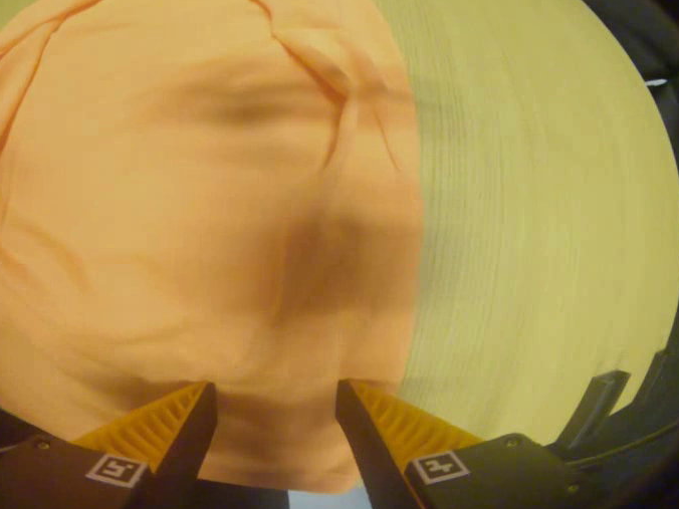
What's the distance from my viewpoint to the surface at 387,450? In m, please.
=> approx. 0.084 meters
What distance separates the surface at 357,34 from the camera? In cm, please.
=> approx. 13.4 centimeters
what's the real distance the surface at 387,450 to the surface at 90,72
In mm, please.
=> approx. 229 millimeters
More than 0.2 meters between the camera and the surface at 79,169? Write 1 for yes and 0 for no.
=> 0
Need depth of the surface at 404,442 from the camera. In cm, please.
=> approx. 8.8 centimeters
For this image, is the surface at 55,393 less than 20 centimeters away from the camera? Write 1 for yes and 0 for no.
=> 1
